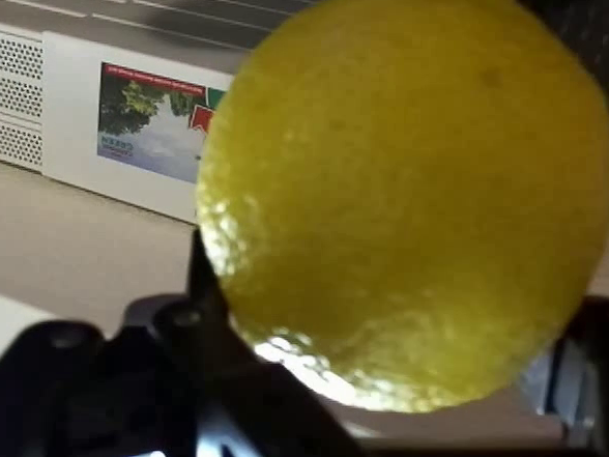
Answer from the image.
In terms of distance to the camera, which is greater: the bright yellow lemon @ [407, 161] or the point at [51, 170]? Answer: the point at [51, 170]
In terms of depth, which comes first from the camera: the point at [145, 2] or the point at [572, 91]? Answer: the point at [572, 91]
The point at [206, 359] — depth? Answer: 4.3 in
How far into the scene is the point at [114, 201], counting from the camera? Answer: 23.0 in
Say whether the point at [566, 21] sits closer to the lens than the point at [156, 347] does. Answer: nope
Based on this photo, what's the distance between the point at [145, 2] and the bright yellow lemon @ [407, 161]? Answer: 24.0 in
